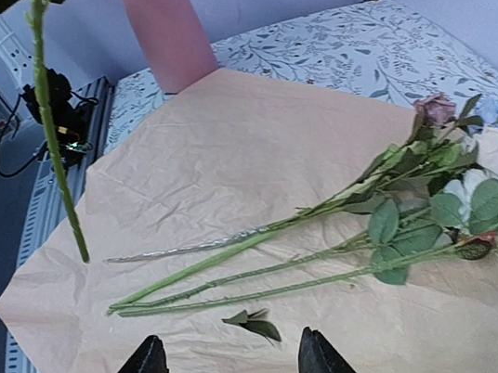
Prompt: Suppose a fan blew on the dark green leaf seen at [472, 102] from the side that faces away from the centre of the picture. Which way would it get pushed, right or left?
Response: Left

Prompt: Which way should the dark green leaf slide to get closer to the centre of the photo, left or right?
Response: Left

